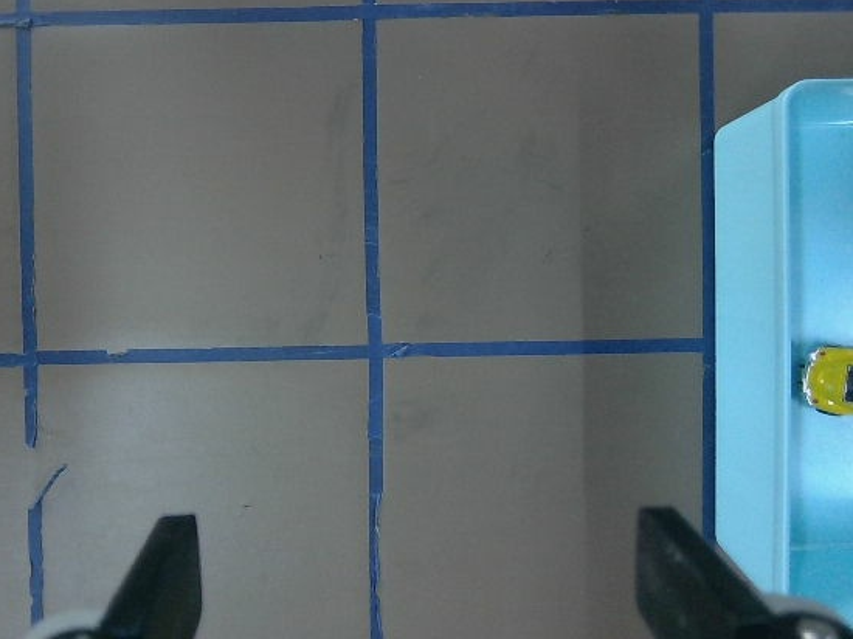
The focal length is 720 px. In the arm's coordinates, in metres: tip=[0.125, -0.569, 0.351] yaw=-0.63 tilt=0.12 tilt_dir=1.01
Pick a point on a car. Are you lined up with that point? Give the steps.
Car: at (827, 383)
Spot straight below the gripper: (384, 363)
Error right in the image: about 0.301 m
Error up in the image: about -0.016 m
Image right, in the arm's axes = (cos(yaw), sin(yaw)) = (cos(-0.63), sin(-0.63)) = (0.808, -0.589)
Image up, in the arm's axes = (-sin(yaw), cos(yaw)) = (0.589, 0.808)
Move = error right * image right + error up * image up = 0.301 * (0.808, -0.589) + (-0.016) * (0.589, 0.808) = (0.234, -0.190) m
Goal = tip + move = (0.125, -0.569) + (0.234, -0.190) = (0.359, -0.759) m
Distance to move = sqrt(0.234^2 + (-0.190)^2) = 0.301 m
Lined up (within 0.02 m)? 0.301 >= 0.02, so no
